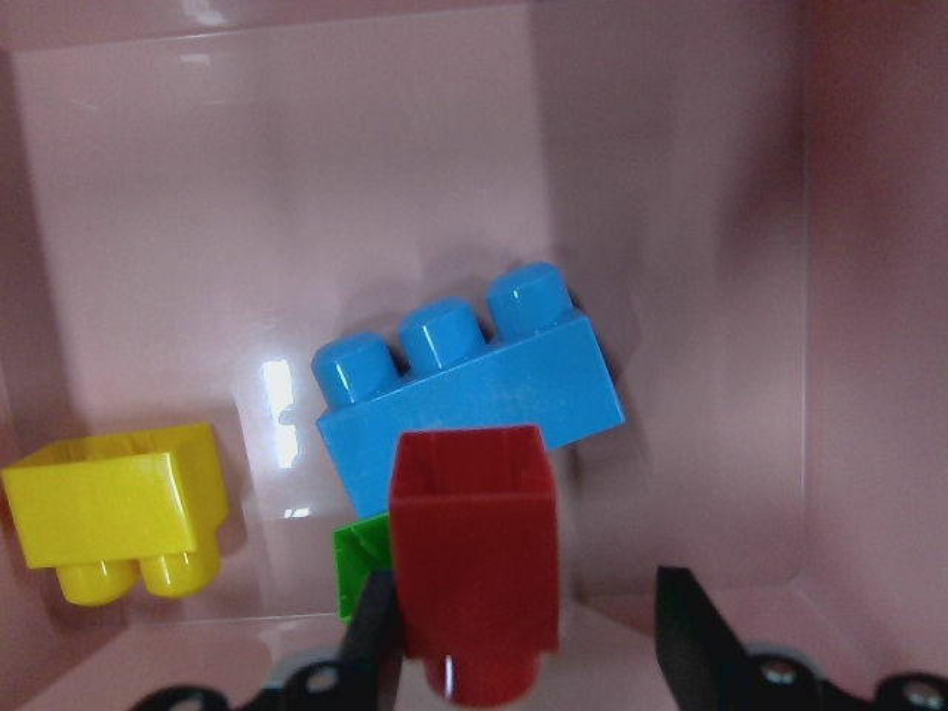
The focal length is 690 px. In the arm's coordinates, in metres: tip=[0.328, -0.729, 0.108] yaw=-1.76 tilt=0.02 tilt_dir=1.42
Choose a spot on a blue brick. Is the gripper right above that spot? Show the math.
Blue brick: at (541, 374)
Going straight down, the gripper lands at: (527, 603)
Error right in the picture: about 0.008 m
Error up in the picture: about 0.044 m
Picture right, in the arm's axes = (cos(yaw), sin(yaw)) = (cos(-1.76), sin(-1.76)) = (-0.188, -0.982)
Picture up, in the arm's axes = (-sin(yaw), cos(yaw)) = (0.982, -0.188)
Move = error right * picture right + error up * picture up = 0.008 * (-0.188, -0.982) + 0.044 * (0.982, -0.188) = (0.042, -0.016) m
Goal = tip + move = (0.328, -0.729) + (0.042, -0.016) = (0.370, -0.745) m
Length of the move = sqrt(0.042^2 + (-0.016)^2) = 0.045 m
Lined up (within 0.02 m)? 0.045 >= 0.02, so no
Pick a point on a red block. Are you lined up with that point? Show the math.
Red block: at (482, 470)
Going straight down, the gripper lands at: (527, 603)
Error right in the picture: about -0.011 m
Error up in the picture: about 0.030 m
Picture right, in the arm's axes = (cos(yaw), sin(yaw)) = (cos(-1.76), sin(-1.76)) = (-0.188, -0.982)
Picture up, in the arm's axes = (-sin(yaw), cos(yaw)) = (0.982, -0.188)
Move = error right * picture right + error up * picture up = -0.011 * (-0.188, -0.982) + 0.030 * (0.982, -0.188) = (0.032, 0.005) m
Goal = tip + move = (0.328, -0.729) + (0.032, 0.005) = (0.360, -0.724) m
Length of the move = sqrt(0.032^2 + 0.005^2) = 0.032 m
Lined up (within 0.02 m)? 0.032 >= 0.02, so no
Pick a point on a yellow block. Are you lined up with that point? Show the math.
Yellow block: at (110, 507)
Going straight down, the gripper lands at: (527, 603)
Error right in the picture: about -0.140 m
Error up in the picture: about 0.001 m
Picture right, in the arm's axes = (cos(yaw), sin(yaw)) = (cos(-1.76), sin(-1.76)) = (-0.188, -0.982)
Picture up, in the arm's axes = (-sin(yaw), cos(yaw)) = (0.982, -0.188)
Move = error right * picture right + error up * picture up = -0.140 * (-0.188, -0.982) + 0.001 * (0.982, -0.188) = (0.027, 0.137) m
Goal = tip + move = (0.328, -0.729) + (0.027, 0.137) = (0.355, -0.592) m
Length of the move = sqrt(0.027^2 + 0.137^2) = 0.140 m
Lined up (within 0.02 m)? 0.140 >= 0.02, so no
